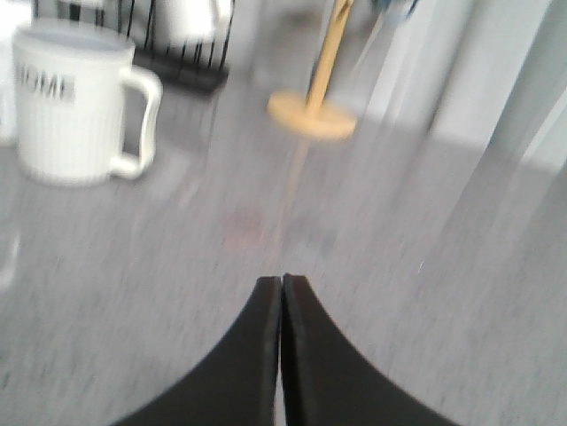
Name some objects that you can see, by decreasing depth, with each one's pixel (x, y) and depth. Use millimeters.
- black wire rack: [200, 67], 690 mm
- wooden mug stand: [312, 116], 622 mm
- white mug: [72, 78], 307 mm

